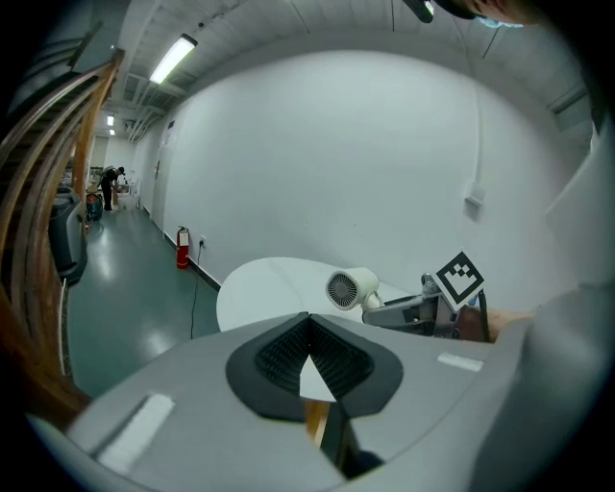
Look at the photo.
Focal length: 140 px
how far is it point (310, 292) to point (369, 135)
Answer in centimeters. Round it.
They're about 81 centimeters apart.
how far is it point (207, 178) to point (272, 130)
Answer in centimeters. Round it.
They're about 80 centimeters apart.
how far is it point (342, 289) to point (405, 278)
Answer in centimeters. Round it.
They're about 61 centimeters apart.
